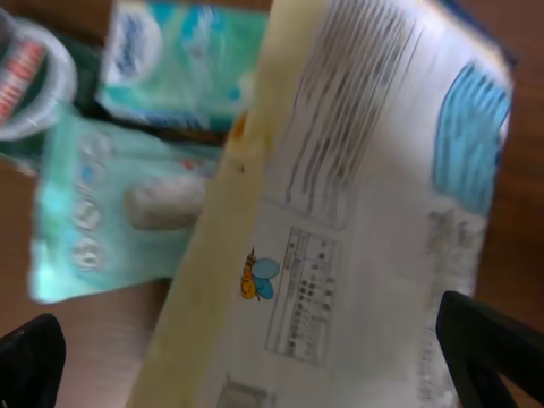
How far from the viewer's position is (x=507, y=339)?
0.242 ft

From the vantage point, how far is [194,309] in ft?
0.32

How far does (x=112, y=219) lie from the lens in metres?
0.13

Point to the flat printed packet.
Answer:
(355, 194)

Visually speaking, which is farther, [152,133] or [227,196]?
[152,133]

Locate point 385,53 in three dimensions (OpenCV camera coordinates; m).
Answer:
(0.044, -0.059, 0.148)

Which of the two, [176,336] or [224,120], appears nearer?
[176,336]

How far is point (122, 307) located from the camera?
0.15 m

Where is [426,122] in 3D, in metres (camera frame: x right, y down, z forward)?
(0.061, -0.032, 0.152)

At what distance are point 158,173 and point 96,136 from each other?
3.3cm

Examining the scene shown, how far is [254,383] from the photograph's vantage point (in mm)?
101

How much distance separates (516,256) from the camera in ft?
0.60

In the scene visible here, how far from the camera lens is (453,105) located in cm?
15.6

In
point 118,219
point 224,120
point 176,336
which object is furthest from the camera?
point 224,120

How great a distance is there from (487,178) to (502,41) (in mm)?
99

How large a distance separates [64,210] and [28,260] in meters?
0.04

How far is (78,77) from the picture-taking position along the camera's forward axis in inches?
5.86

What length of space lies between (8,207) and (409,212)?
0.566ft
